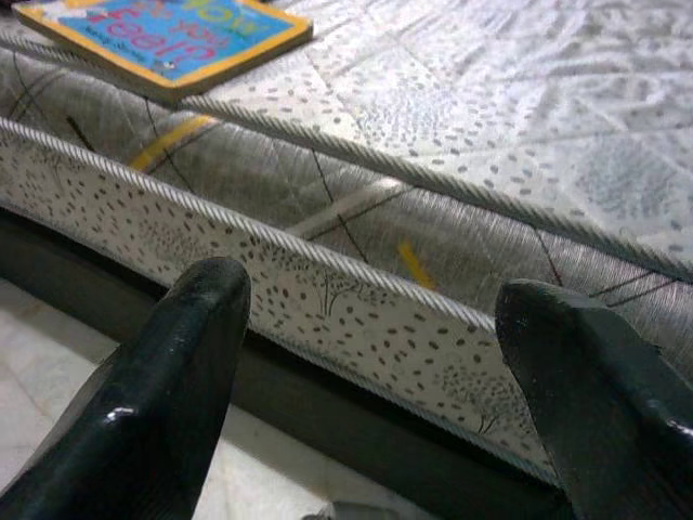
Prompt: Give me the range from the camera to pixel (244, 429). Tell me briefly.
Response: 0.561 m, roughly.

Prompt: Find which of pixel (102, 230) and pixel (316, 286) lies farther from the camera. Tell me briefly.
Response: That would be pixel (102, 230).

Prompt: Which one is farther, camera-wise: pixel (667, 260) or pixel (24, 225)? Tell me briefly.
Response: Pixel (24, 225), by depth.

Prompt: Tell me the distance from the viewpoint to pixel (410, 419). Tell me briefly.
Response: It's roughly 0.393 m from the lens.

